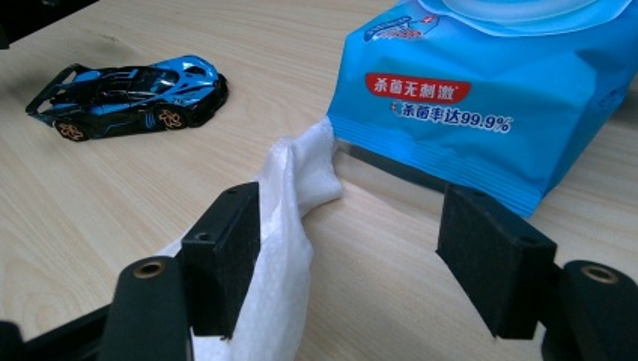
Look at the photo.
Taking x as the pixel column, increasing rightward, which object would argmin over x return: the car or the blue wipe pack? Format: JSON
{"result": "the car"}
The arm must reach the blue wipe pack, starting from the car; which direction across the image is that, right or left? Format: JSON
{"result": "right"}
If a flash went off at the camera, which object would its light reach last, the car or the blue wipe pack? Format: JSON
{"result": "the car"}
